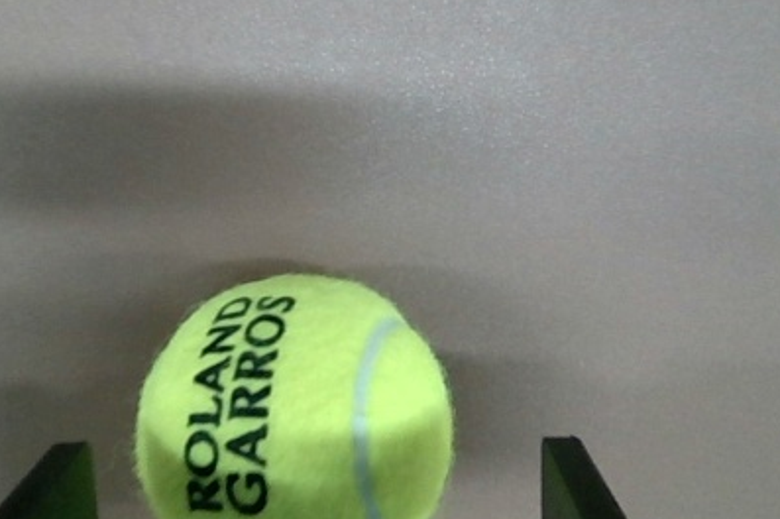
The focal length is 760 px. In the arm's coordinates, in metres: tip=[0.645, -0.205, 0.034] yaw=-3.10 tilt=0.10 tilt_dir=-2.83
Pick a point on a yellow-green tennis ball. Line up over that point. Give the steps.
Yellow-green tennis ball: at (293, 443)
Going straight down, the gripper lands at: (319, 458)
Offset right in the image ≈ -0.005 m
Offset up in the image ≈ 0.015 m
Image right, in the arm's axes = (cos(yaw), sin(yaw)) = (cos(-3.10), sin(-3.10)) = (-0.999, -0.042)
Image up, in the arm's axes = (-sin(yaw), cos(yaw)) = (0.042, -0.999)
Move = offset right × image right + offset up × image up = -0.005 × (-0.999, -0.042) + 0.015 × (0.042, -0.999) = (0.006, -0.015) m
Goal = tip + move = (0.645, -0.205) + (0.006, -0.015) = (0.651, -0.220) m
Length of the move = √(0.006² + (-0.015)²) = 0.016 m
Lined up already (within 0.02 m)? 0.016 < 0.02, so yes
